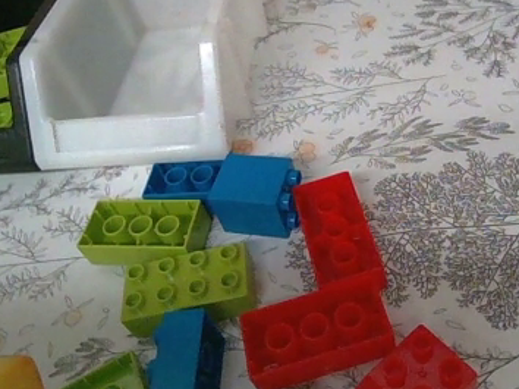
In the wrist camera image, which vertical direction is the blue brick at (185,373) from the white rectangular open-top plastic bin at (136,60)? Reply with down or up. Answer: down
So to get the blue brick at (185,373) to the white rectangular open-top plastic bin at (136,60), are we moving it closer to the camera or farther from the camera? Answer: farther
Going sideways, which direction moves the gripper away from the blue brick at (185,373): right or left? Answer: right
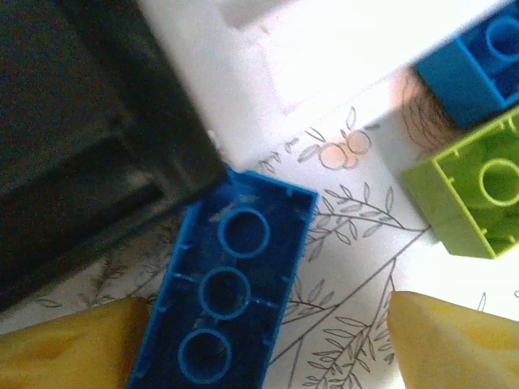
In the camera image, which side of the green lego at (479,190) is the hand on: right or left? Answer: left
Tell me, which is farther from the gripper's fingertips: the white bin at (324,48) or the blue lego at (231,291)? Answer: the white bin
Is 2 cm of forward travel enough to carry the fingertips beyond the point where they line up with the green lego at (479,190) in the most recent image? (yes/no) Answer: yes
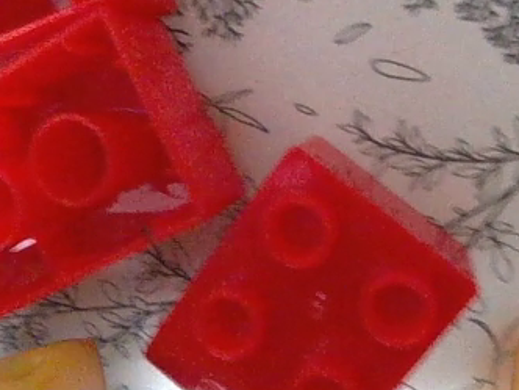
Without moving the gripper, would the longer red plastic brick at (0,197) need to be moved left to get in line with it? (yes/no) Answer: no
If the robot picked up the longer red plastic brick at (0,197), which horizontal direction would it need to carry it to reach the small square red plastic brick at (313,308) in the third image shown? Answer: right
